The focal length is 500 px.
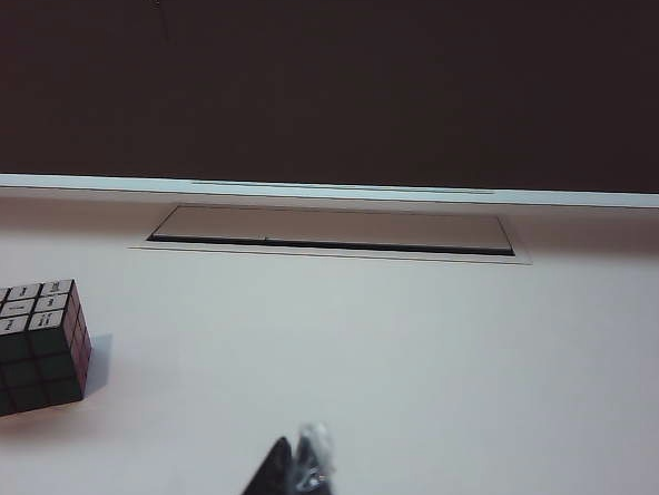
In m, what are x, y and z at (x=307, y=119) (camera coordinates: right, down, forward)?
(-0.024, -0.144, 0.575)

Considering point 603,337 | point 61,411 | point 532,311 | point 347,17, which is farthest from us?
point 347,17

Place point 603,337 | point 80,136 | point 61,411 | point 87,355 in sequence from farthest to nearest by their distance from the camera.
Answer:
point 80,136, point 603,337, point 87,355, point 61,411

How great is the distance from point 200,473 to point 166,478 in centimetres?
1.8

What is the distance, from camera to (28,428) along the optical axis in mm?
305

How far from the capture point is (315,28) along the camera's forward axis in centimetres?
52.8

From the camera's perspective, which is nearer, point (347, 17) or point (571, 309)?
point (571, 309)

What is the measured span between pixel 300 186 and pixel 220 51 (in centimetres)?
17.4

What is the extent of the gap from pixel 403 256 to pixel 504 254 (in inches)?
3.94

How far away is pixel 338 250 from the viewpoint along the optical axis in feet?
1.655

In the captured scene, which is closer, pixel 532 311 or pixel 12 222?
pixel 532 311

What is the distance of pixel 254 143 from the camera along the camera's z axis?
594mm

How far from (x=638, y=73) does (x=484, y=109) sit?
157 mm

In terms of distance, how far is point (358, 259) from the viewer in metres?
0.488

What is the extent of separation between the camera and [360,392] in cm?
32.7

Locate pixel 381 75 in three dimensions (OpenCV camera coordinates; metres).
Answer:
(0.056, -0.185, 0.545)

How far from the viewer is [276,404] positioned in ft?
1.050

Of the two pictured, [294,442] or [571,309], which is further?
[571,309]

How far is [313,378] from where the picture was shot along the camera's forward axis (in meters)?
0.339

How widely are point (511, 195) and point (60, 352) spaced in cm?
49.4

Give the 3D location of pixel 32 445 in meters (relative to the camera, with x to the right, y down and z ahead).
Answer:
(-0.169, 0.113, 0.294)

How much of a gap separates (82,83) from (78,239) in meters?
0.183

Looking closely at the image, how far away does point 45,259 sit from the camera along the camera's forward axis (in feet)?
1.614
